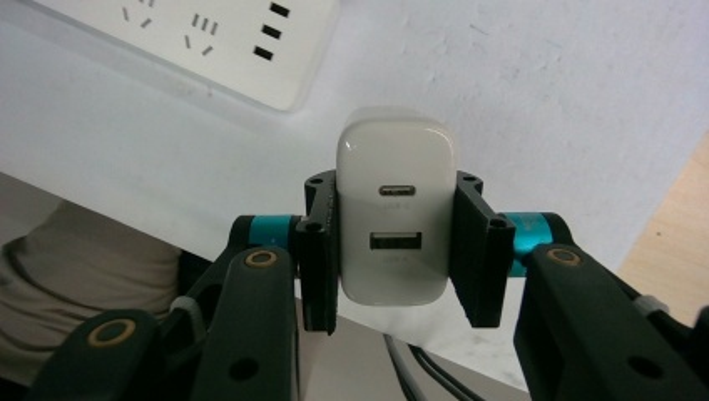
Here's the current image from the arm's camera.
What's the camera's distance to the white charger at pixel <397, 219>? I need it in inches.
Around 4.2 inches
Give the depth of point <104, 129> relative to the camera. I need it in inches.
Around 10.6 inches
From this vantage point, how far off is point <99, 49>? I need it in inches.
Around 10.2 inches
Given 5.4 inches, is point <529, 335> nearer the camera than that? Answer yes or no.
Yes
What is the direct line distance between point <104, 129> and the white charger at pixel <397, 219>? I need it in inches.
Around 10.4 inches
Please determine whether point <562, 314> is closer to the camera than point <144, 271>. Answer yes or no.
Yes
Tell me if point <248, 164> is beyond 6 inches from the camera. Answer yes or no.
Yes
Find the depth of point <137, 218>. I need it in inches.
Around 11.1 inches
